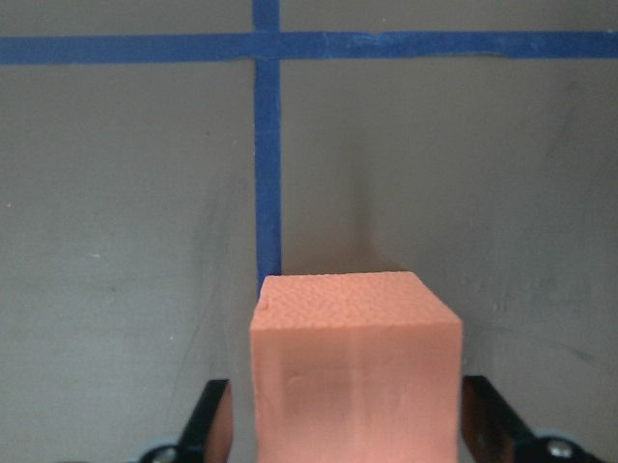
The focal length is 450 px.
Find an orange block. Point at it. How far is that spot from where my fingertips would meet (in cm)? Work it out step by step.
Where the fingertips would meet: at (344, 394), depth ≈ 16.0 cm
Orange block: at (357, 351), depth ≈ 12.5 cm
Forward = object depth - fingertip depth = 12.5 - 16.0 = -3.5 cm
Right of the fingertips ≈ 0.1 cm
Down from the fingertips ≈ -2.5 cm
Distance = sqrt(forward^2 + right^2 + down^2) = sqrt((-3.5)^2 + 0.1^2 + (-2.5)^2) = 4.3 cm
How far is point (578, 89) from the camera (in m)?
0.173
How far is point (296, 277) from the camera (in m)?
0.180
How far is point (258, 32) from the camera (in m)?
0.168
